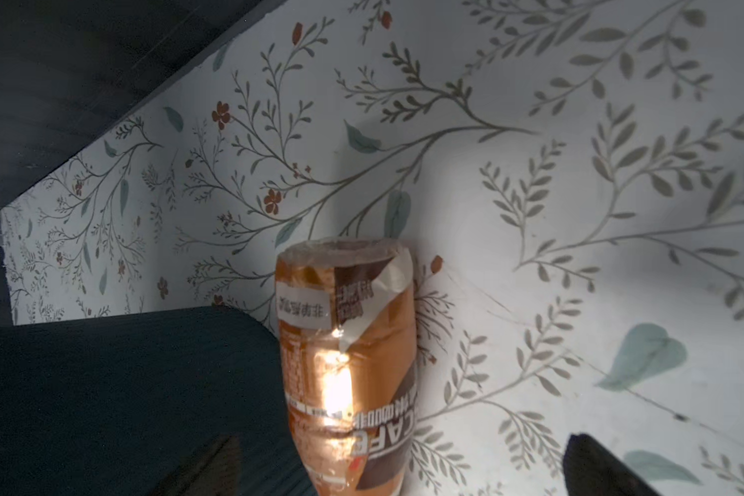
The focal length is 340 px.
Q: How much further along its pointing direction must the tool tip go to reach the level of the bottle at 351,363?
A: 1.4 in
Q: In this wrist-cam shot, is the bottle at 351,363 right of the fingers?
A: No
